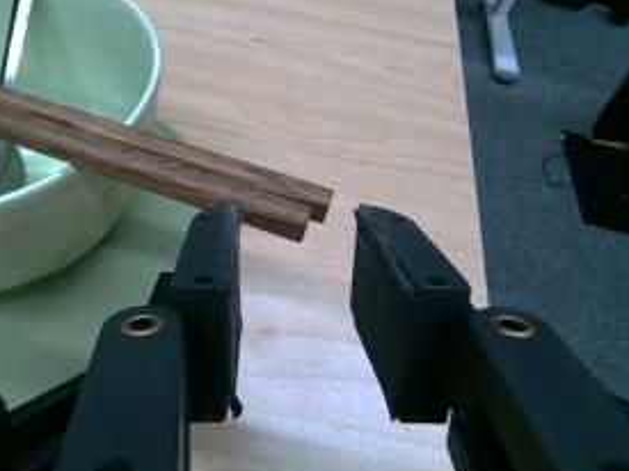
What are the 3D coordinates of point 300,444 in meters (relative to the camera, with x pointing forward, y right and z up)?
(0.150, -0.004, -0.063)

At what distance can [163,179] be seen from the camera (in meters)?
0.10

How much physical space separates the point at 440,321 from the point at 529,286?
41.67 inches

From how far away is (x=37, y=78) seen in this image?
0.599 ft

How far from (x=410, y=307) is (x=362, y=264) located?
0.075ft

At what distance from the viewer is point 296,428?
0.15m

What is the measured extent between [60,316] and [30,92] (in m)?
0.09

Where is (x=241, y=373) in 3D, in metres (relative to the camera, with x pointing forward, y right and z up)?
(0.159, -0.024, -0.045)

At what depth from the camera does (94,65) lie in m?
0.18

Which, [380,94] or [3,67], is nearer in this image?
[3,67]

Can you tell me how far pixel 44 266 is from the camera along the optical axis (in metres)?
0.13

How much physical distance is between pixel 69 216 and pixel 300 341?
0.284 ft

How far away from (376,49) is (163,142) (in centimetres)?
22.3

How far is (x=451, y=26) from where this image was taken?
327 millimetres

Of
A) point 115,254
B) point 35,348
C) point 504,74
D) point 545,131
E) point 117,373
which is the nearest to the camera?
point 117,373

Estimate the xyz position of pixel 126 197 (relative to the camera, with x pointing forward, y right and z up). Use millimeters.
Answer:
(149, -58, 12)

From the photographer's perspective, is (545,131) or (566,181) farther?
(545,131)

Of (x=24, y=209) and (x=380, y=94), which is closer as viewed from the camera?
(x=24, y=209)

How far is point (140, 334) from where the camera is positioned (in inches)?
2.58

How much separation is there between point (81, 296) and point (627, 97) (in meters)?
1.36

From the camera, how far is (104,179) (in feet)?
0.37

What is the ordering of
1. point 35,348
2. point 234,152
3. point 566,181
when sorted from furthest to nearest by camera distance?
point 566,181, point 234,152, point 35,348

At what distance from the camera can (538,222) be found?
1.16 m
